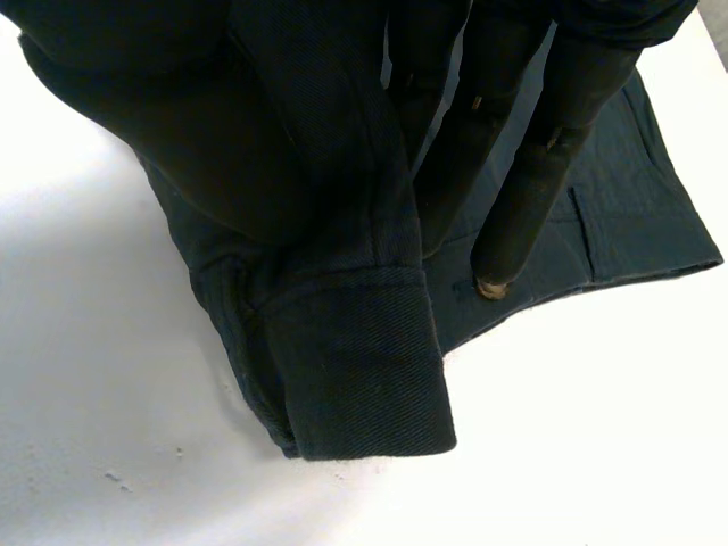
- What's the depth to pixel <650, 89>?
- 398 mm
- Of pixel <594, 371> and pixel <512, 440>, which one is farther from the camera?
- pixel <594, 371>
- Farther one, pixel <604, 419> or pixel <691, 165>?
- pixel <691, 165>
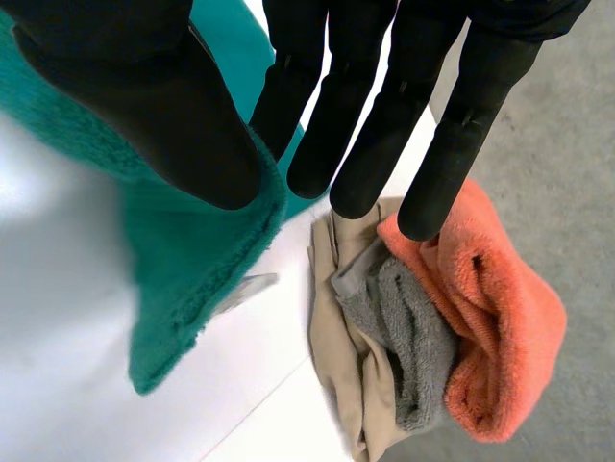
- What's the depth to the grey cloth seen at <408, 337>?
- 310 mm
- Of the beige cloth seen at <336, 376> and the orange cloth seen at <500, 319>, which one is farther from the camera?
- the beige cloth
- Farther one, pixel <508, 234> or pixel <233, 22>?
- pixel <508, 234>
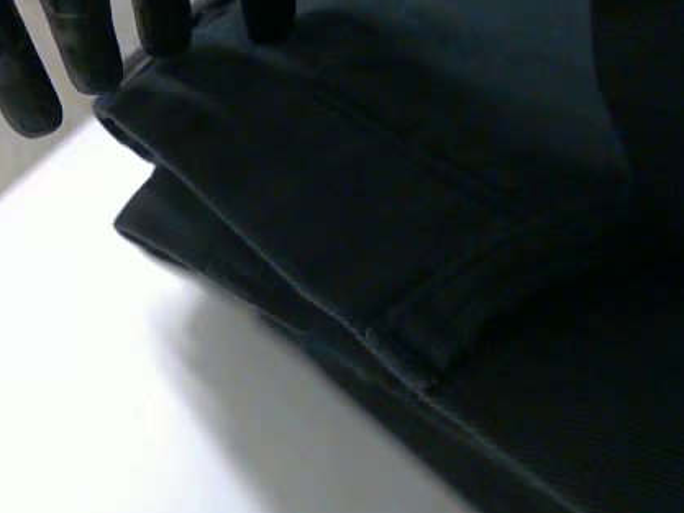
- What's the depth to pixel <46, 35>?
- 546 mm
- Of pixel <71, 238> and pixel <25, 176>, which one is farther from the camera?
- pixel <25, 176>
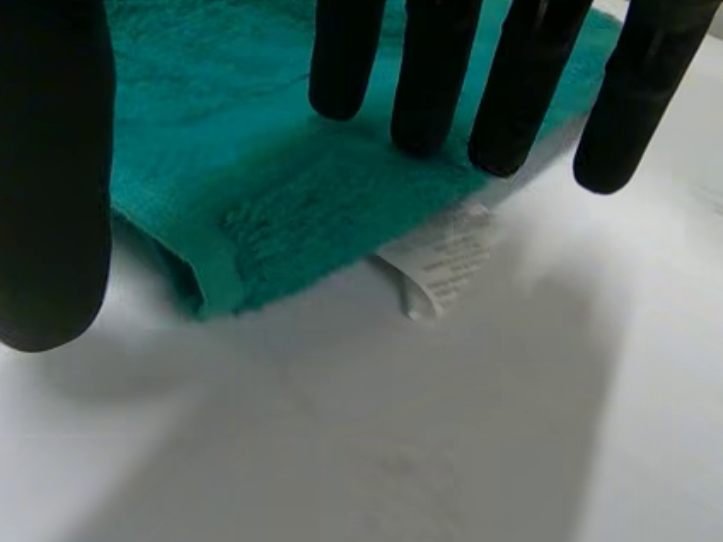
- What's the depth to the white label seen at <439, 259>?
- 172 mm
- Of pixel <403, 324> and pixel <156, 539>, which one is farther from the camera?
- pixel <403, 324>
